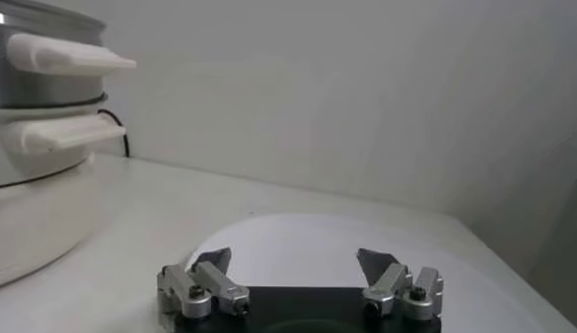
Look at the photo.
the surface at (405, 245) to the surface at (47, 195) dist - 400 millimeters
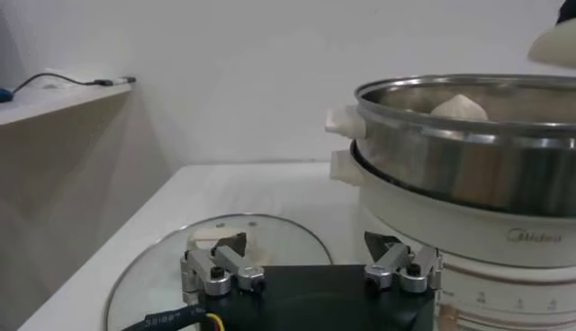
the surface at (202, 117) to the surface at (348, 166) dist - 458 millimeters
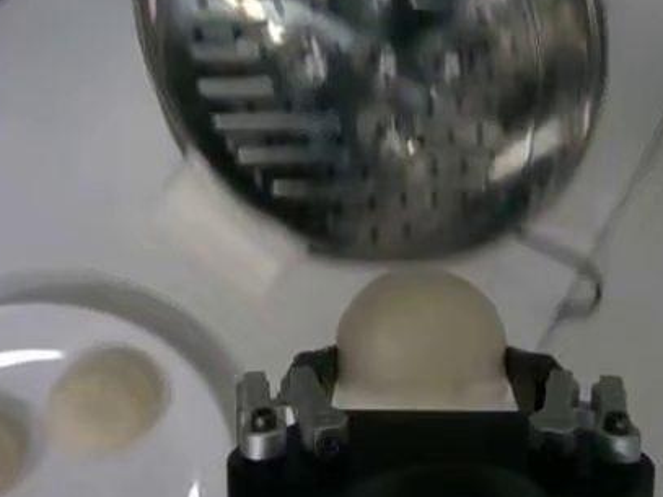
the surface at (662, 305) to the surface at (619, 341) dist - 74 millimeters
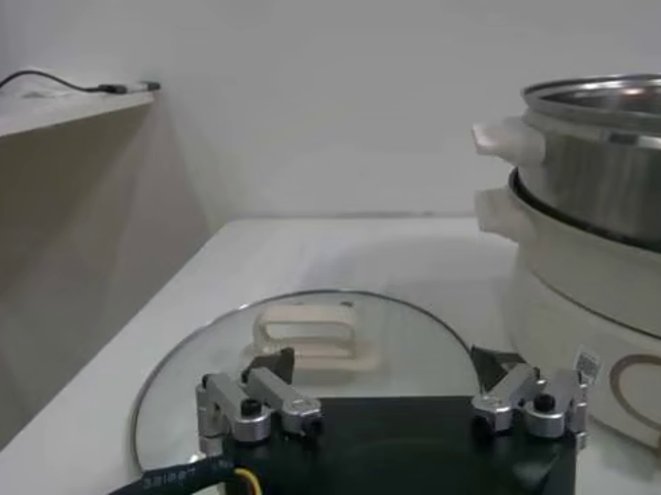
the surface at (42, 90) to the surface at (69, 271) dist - 328 millimeters
